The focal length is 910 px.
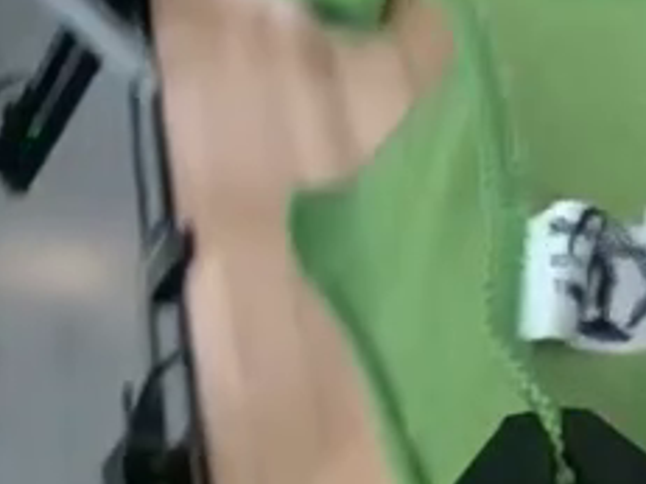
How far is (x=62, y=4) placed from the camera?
2.315 ft

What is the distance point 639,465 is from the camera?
8.3 cm

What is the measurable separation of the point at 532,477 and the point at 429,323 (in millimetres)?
298

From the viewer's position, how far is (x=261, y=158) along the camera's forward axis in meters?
0.545

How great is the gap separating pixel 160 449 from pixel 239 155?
18.1cm

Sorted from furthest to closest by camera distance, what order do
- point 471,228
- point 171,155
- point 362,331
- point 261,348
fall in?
1. point 171,155
2. point 261,348
3. point 362,331
4. point 471,228

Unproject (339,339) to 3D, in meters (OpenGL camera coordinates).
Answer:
(0.009, -0.048, -0.439)

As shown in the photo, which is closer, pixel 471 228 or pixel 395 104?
pixel 471 228

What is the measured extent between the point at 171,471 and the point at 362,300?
0.166m

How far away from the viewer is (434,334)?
1.227 ft

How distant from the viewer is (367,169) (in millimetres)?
445

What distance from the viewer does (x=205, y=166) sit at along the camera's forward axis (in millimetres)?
605

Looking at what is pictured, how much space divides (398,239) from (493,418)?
0.104 m

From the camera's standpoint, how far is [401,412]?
1.253 feet

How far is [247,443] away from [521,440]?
41.5 centimetres

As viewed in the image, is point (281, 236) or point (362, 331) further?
point (281, 236)

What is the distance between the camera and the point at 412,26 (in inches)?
17.41

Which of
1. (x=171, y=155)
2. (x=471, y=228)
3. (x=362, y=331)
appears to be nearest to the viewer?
(x=471, y=228)

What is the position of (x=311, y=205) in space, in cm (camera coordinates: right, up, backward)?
(-0.4, 1.8, -46.1)

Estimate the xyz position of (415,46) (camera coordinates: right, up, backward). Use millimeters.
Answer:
(45, 93, -437)

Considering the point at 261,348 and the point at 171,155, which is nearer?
the point at 261,348

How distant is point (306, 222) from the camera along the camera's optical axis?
0.457 metres
